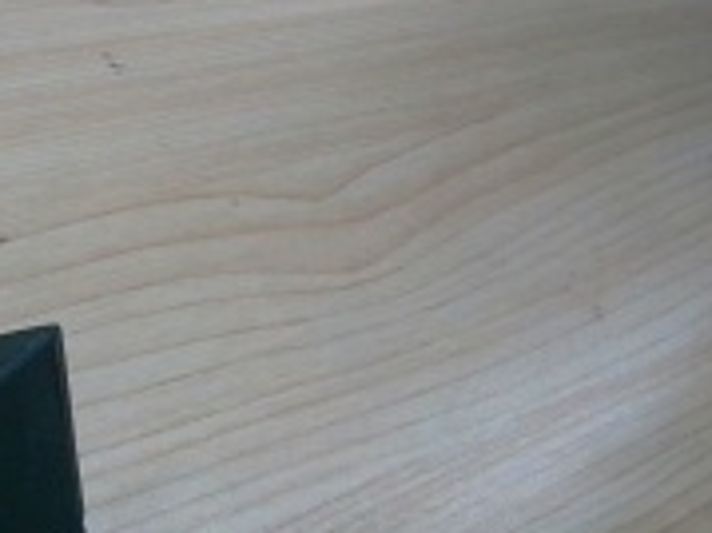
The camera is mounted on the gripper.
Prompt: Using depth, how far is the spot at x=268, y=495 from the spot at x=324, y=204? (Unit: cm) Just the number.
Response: 7.8

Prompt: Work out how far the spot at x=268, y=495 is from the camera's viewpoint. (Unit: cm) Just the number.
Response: 14.0

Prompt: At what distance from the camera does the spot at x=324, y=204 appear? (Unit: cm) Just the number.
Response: 19.8

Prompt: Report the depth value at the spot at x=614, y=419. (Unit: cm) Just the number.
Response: 15.4

